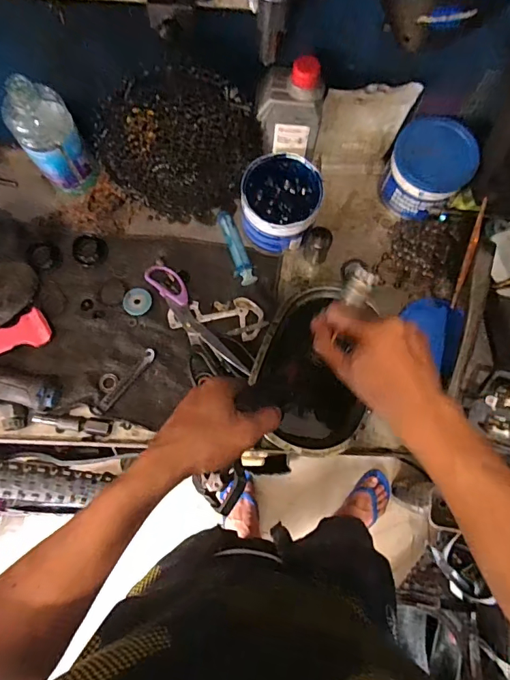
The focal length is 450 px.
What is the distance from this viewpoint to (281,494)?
1397mm

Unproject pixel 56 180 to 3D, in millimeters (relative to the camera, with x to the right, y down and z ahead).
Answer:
(-268, -216, 603)

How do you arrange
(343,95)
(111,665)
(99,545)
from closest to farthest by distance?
(111,665) < (99,545) < (343,95)

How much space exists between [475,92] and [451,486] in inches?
18.40

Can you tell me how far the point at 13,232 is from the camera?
0.611 meters

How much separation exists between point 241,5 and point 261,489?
126.8 cm

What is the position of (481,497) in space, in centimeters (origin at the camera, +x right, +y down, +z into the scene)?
(18.4, 12.8, 36.2)

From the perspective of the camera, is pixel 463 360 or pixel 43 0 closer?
pixel 43 0

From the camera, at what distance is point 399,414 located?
0.405m

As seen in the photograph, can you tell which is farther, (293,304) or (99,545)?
(293,304)

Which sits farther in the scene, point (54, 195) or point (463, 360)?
point (54, 195)

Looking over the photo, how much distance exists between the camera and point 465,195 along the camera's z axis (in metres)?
0.631

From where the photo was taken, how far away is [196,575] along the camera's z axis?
43.5 centimetres

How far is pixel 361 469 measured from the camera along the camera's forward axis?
1.364 meters

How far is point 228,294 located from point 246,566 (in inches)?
13.03

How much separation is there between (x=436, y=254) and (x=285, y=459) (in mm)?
701

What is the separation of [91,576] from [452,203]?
0.635 meters

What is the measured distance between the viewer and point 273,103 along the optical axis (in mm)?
503

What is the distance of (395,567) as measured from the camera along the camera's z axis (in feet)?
4.266

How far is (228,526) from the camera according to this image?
127.3 centimetres

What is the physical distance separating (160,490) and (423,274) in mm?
460

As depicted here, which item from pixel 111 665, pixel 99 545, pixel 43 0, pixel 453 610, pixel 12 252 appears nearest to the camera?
pixel 111 665

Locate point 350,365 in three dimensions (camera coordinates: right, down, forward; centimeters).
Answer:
(9.0, 2.4, 42.3)
